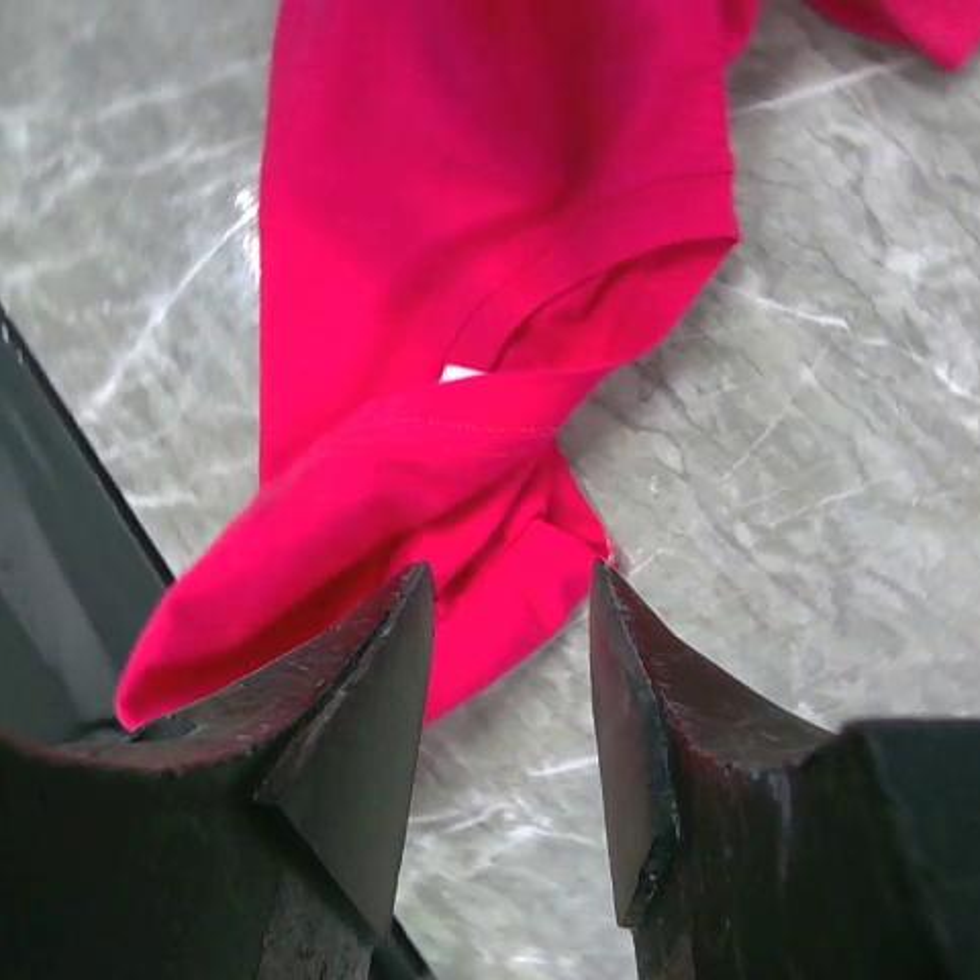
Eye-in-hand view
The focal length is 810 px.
### How far must the arm move sideways so the gripper is aligned with the cloth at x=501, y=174?
Left: 9 millimetres

### Still short of the cloth after the jaws advance 100 millimetres straight ahead?
Yes

